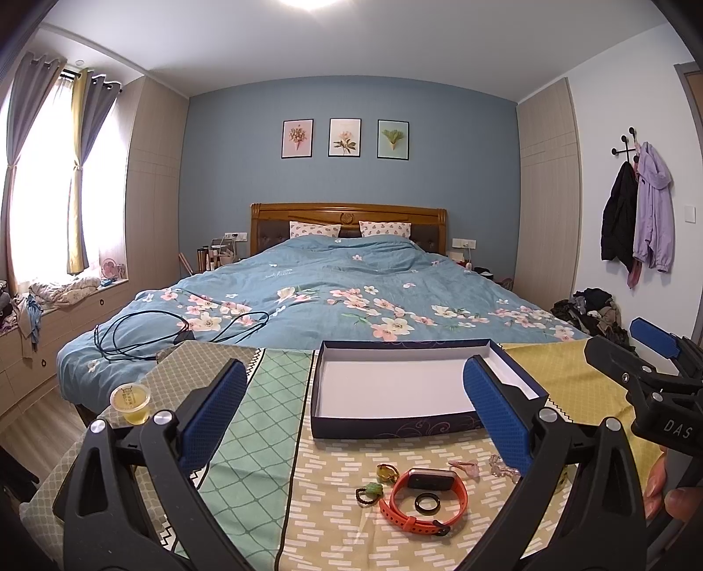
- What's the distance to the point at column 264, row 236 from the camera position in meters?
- 2.36 m
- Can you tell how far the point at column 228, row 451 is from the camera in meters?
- 0.21 m
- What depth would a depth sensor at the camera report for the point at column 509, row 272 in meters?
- 2.53 m
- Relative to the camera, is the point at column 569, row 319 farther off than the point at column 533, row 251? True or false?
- false
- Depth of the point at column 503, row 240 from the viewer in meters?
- 2.45 m
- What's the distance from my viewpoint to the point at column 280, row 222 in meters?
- 2.34 m
